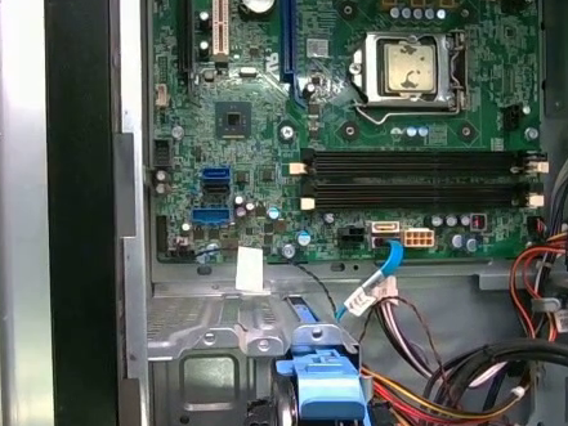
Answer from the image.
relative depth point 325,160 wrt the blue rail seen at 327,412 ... 17.9 centimeters
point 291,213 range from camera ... 31.3 centimeters
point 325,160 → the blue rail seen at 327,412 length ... 19.8 centimeters
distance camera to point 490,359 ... 27.9 centimeters
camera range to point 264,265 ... 31.8 centimeters
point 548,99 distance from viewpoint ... 33.4 centimeters
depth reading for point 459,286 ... 33.3 centimeters
